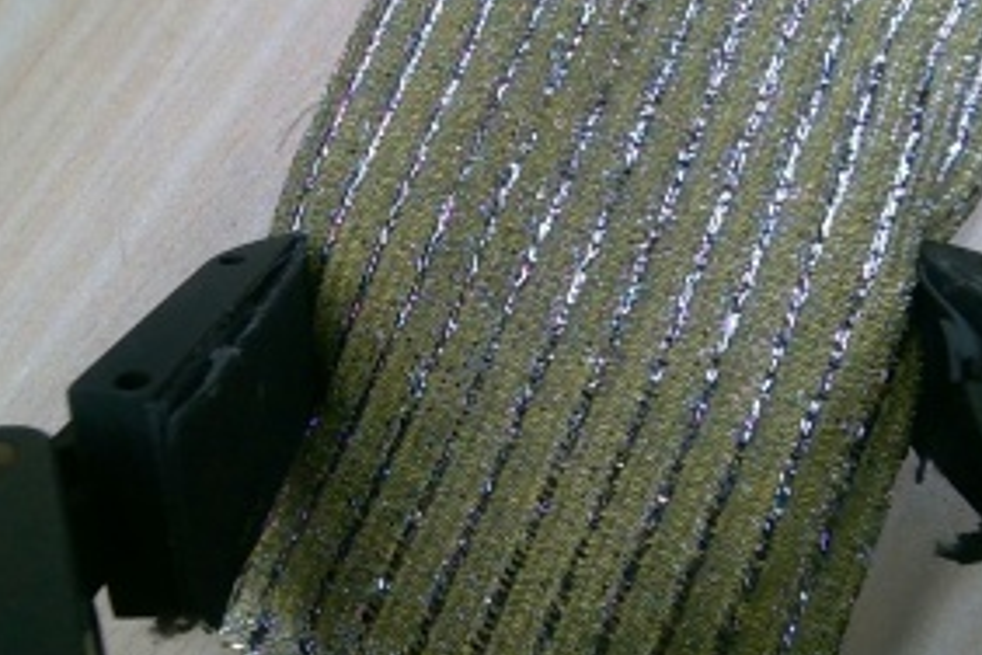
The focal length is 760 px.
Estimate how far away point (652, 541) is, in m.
0.086
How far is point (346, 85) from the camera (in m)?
0.104
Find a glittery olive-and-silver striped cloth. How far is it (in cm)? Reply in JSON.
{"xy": [677, 92], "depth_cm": 9.7}
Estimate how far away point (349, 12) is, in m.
0.122
